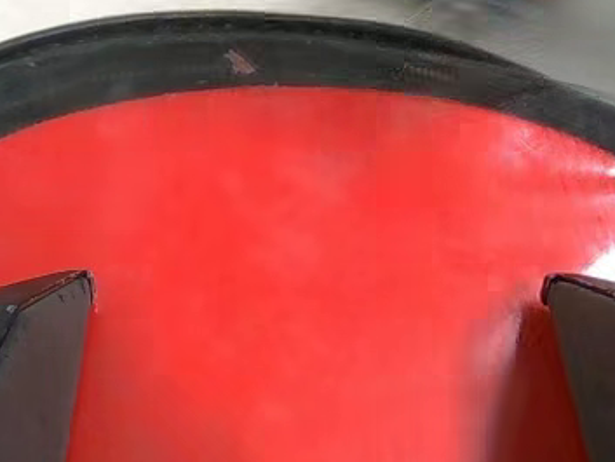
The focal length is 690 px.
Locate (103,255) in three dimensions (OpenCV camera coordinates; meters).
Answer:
(-0.034, 0.004, 0.112)

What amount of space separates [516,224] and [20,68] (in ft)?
0.324

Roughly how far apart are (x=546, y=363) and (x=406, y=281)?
0.97 inches

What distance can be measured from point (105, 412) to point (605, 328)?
0.068 m

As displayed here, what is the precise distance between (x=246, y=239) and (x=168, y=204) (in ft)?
0.051

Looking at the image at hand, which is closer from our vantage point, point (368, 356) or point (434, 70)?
point (368, 356)

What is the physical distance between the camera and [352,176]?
0.124 m

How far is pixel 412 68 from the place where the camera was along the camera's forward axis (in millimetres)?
144

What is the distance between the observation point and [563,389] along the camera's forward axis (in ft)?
0.341

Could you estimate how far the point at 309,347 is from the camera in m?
0.106

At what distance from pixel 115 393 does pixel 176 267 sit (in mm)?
22

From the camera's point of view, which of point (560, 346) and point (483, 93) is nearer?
point (560, 346)

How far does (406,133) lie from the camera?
0.131 metres

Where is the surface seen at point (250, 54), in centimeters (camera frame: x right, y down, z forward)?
(-1.2, -3.7, 14.4)

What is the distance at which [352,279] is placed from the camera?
0.113m

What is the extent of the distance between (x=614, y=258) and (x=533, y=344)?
0.072ft

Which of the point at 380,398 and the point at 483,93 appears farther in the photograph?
the point at 483,93

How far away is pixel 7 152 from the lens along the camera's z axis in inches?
4.83

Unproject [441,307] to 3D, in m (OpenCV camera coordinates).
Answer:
(0.022, 0.012, 0.113)

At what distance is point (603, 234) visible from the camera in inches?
4.77

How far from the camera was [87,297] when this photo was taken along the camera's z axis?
10.0 centimetres
